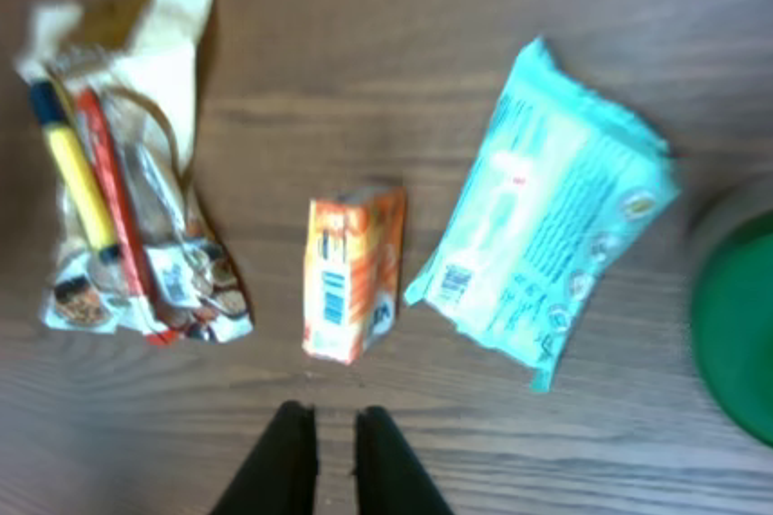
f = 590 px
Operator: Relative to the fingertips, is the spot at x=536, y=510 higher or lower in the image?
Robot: In the image, the spot at x=536, y=510 appears lower than the fingertips.
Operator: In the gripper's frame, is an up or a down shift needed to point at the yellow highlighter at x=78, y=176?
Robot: To aim directly at the yellow highlighter at x=78, y=176, the end effector must shift, in its own frame, down.
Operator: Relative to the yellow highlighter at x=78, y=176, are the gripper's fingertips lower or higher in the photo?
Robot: In the photo, the gripper's fingertips appear lower than the yellow highlighter at x=78, y=176.
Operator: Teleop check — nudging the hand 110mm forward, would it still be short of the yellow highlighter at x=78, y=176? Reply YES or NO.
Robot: YES
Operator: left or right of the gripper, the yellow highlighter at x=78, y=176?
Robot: In the photo, the yellow highlighter at x=78, y=176 is found to the left of the gripper.
